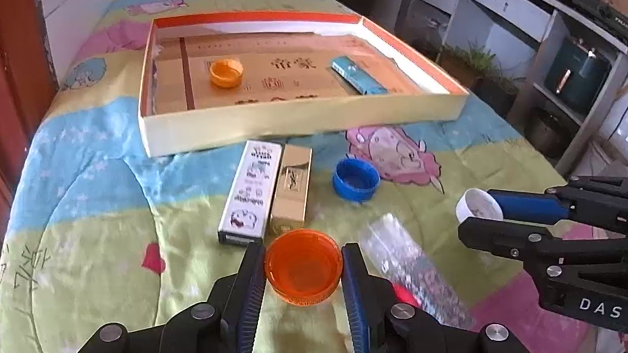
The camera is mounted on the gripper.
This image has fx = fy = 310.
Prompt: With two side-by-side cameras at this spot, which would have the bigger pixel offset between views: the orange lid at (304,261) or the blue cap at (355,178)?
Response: The orange lid.

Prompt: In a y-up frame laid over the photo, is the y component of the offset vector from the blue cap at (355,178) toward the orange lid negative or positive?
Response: Negative.

